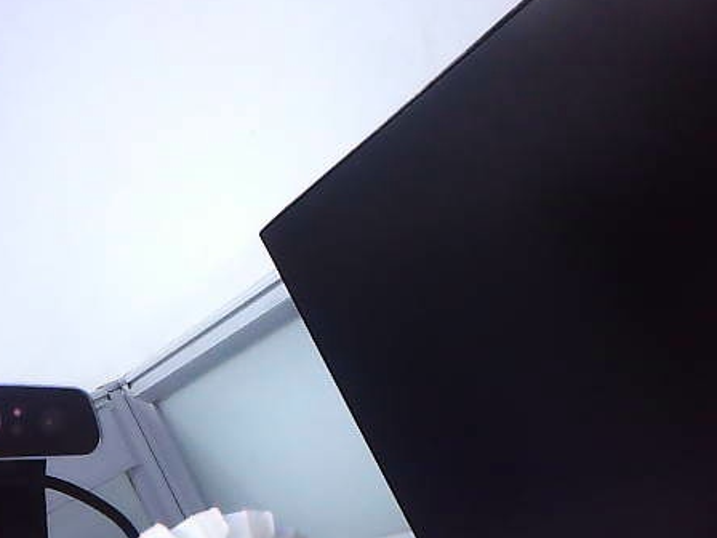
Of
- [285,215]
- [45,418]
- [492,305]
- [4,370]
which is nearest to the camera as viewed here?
[45,418]

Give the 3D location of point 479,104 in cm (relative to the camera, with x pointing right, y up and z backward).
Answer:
(6.9, 9.4, -42.5)

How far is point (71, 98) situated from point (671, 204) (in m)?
0.794

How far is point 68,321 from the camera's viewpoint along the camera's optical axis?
3.382ft

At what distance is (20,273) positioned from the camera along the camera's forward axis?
3.601 feet

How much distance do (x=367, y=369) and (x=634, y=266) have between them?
211mm

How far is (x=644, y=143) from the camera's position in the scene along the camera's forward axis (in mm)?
373

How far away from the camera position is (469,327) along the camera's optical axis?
1.525 feet

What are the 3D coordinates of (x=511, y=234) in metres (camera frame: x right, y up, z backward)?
(0.089, 0.020, -0.431)

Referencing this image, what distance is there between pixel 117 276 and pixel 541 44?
2.257 ft

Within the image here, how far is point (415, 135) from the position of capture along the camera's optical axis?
0.456 metres

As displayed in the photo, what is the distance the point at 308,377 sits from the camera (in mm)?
733

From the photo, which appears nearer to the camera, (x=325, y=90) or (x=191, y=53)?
(x=325, y=90)

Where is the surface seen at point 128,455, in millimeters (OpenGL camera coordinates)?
(-289, -235, -897)

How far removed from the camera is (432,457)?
1.673 ft

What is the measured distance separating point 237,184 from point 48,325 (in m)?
0.483

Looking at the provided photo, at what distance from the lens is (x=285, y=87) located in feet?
2.312

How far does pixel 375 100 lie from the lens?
642 mm

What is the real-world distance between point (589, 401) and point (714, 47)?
195 mm

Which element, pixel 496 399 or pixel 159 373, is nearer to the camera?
pixel 496 399

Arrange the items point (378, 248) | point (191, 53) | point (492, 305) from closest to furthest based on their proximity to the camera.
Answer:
point (492, 305), point (378, 248), point (191, 53)

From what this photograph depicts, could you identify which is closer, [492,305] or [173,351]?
[492,305]
